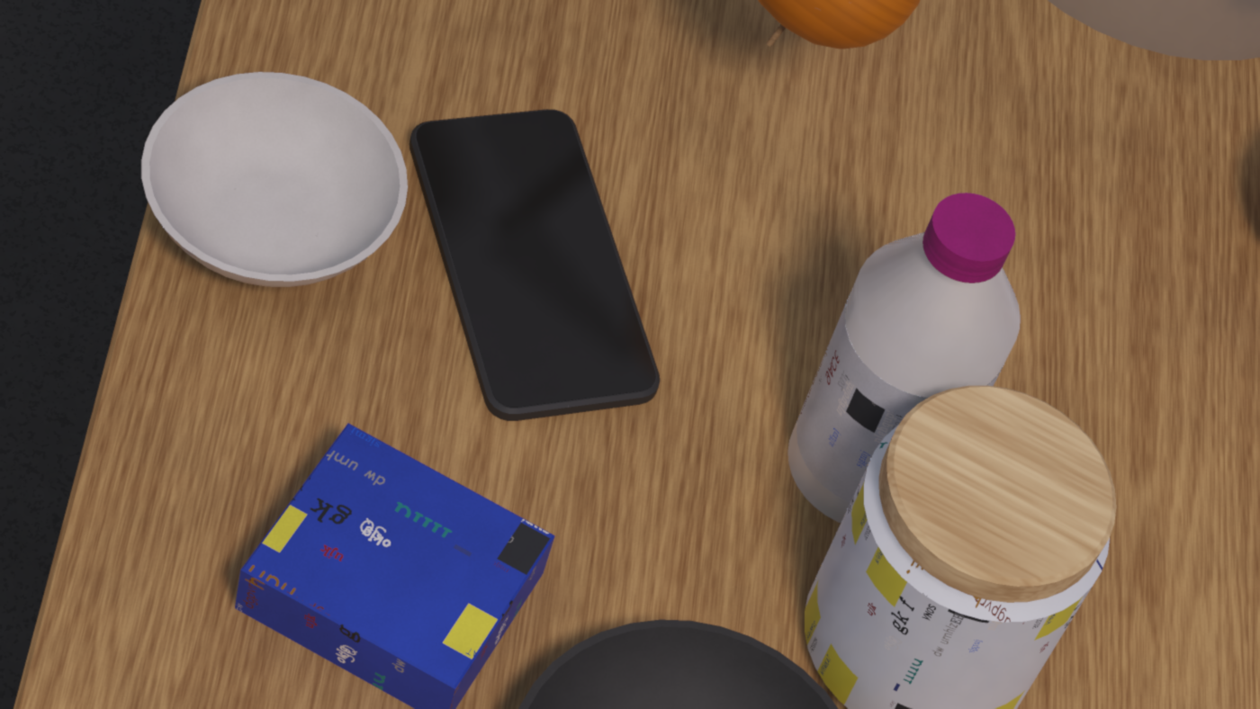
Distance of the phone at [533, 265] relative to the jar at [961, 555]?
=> 9.9 inches
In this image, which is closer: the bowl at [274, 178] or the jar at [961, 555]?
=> the jar
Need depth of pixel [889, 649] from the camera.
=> 40.7 inches
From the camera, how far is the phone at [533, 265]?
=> 45.7 inches
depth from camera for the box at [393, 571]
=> 41.1 inches
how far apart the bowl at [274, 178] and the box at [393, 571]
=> 7.9 inches
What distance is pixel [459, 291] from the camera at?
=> 45.2 inches
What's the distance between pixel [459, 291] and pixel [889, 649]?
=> 9.2 inches
